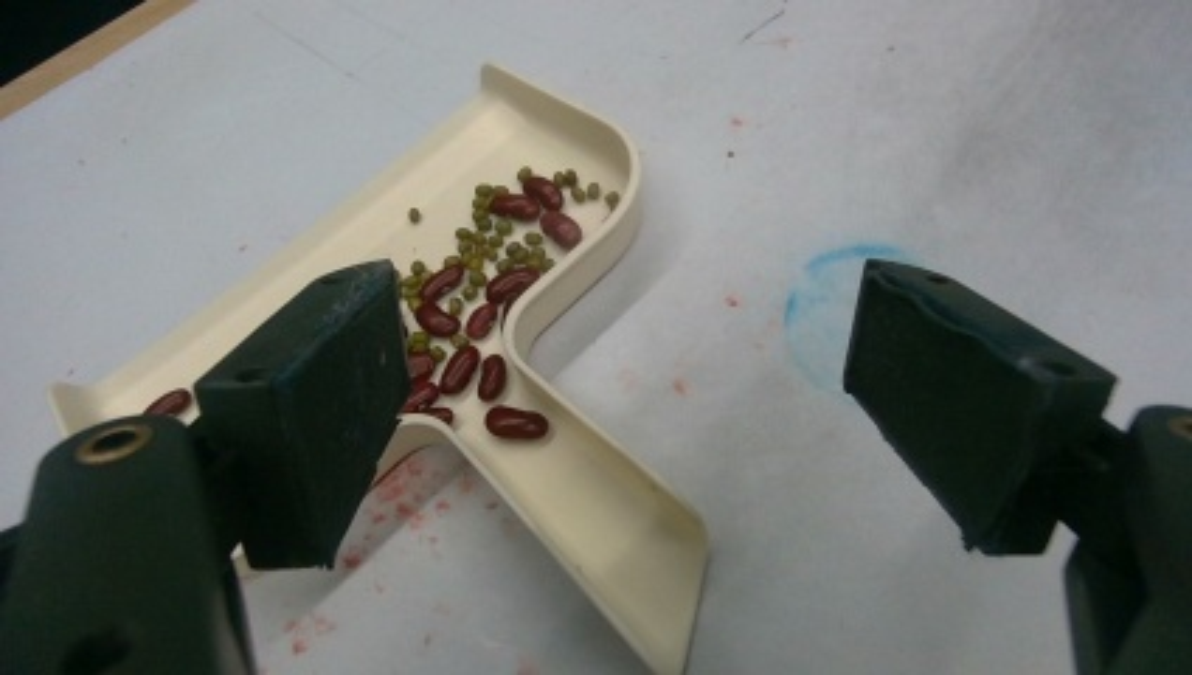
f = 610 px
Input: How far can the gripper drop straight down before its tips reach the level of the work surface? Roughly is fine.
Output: Roughly 0.06 metres.
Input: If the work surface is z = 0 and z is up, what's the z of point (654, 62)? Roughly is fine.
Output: Roughly 0.00 metres.
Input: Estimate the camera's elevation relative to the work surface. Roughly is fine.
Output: Roughly 0.14 metres.
